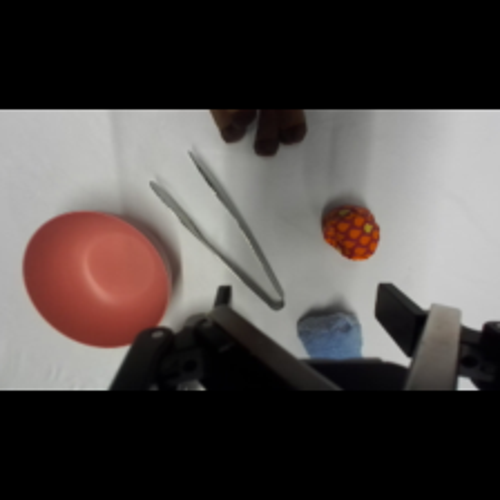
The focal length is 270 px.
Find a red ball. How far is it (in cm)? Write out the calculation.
Location: (351, 231)
Opposite edges: (350, 206), (350, 257)
Size in the image = 257 − 206 = 51 px
True size ≈ 5.8 cm
Distance = focal length × true size / size in the image = 270 × 5.8 / 51 = 30.7 cm
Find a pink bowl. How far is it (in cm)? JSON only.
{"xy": [97, 277], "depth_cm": 37.7}
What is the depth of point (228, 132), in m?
0.30
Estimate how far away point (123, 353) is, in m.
0.41
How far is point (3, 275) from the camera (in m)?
0.38
